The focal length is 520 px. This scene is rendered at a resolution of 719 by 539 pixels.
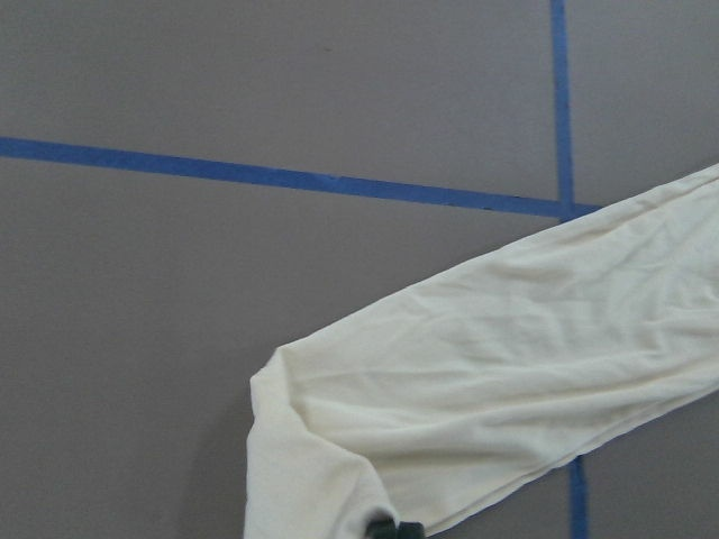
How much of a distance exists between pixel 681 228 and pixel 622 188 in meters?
0.039

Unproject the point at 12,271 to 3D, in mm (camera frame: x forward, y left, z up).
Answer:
(230, 153, 1)

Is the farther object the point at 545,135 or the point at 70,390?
the point at 545,135

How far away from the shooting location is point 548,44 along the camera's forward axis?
313 mm

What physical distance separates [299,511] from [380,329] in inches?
3.50

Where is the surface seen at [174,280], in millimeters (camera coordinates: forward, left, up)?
(241, 85, -3)

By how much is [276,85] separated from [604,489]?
0.854 feet

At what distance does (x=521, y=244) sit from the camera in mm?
273

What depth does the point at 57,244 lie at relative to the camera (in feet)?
0.775

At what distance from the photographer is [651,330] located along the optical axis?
0.896 feet

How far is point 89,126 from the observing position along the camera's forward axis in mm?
252

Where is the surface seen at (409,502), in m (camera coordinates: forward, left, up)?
(0.226, -0.021, -0.100)

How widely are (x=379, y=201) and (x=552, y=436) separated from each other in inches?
5.53

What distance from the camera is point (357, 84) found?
0.930 ft

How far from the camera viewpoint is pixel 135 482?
21.6 cm

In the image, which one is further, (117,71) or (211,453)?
(117,71)

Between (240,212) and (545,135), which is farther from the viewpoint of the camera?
(545,135)

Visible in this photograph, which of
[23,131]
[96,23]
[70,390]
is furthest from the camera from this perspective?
[96,23]

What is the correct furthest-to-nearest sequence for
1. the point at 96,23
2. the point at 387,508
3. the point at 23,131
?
the point at 96,23 → the point at 23,131 → the point at 387,508

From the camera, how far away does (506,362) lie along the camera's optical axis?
0.253m

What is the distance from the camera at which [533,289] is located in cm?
26.6

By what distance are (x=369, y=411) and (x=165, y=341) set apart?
9.6cm

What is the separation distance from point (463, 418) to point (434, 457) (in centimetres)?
2.1
